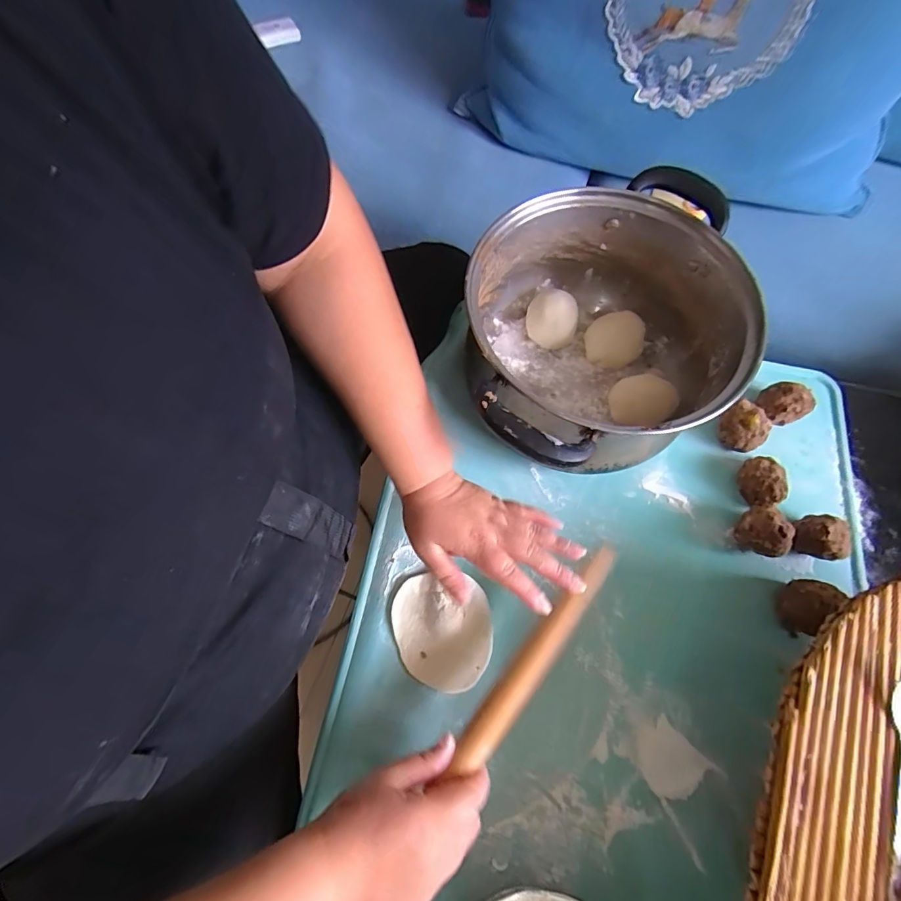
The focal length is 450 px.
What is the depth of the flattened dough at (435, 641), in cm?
41.0
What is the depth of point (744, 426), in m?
0.465
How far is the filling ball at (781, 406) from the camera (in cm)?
49.8
